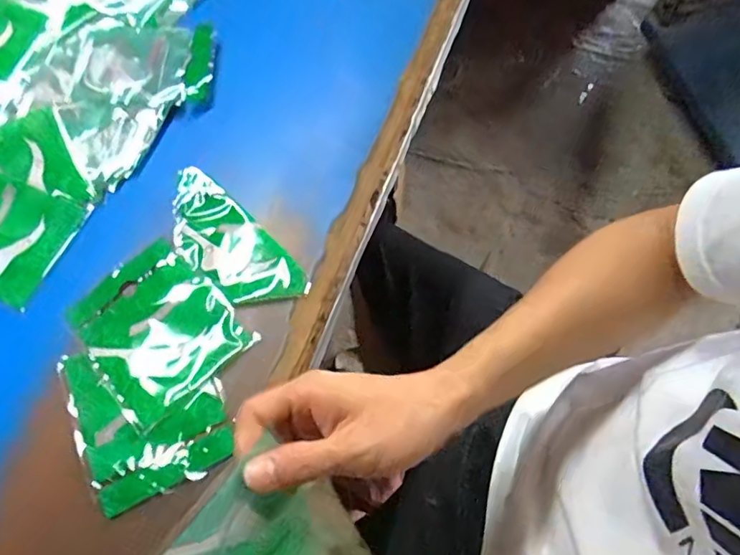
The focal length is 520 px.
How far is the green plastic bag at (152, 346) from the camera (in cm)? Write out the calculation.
Edges: (102, 373), (213, 283)
Real size ≈ 11.6 cm
Size in pixels = √((213 − 102)² + (373 − 283)²) = 143 px
Depth = focal length × real size / size in pixels = 520 × 11.6 / 143 = 42.2 cm
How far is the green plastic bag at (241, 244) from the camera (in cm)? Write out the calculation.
Edges: (178, 173), (304, 294)
Real size ≈ 15.0 cm
Size in pixels = √((304 − 178)² + (294 − 173)²) = 175 px
Depth = focal length × real size / size in pixels = 520 × 15.0 / 175 = 44.6 cm
